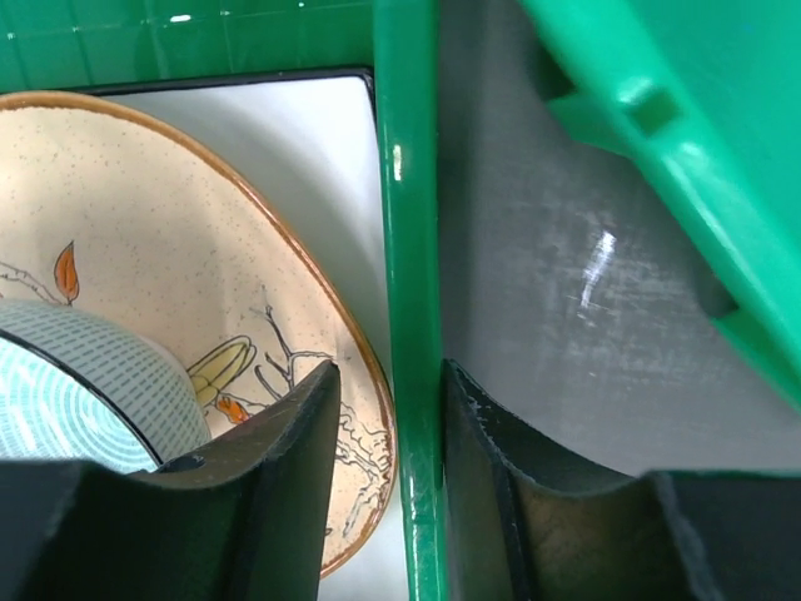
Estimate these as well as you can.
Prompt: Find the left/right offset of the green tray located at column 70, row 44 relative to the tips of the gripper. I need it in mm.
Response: left: 100 millimeters

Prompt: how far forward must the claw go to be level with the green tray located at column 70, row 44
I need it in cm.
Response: 8.1 centimeters

